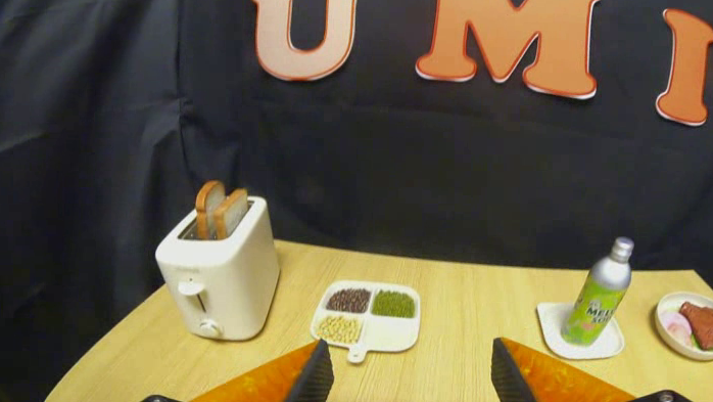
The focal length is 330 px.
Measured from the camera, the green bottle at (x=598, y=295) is 0.321 m away.
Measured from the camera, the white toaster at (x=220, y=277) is 0.374 m away.
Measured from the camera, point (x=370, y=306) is 0.488 m away.
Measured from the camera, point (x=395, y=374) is 0.367 m away.
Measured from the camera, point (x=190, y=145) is 0.807 m away.
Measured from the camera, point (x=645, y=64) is 0.401 m away.
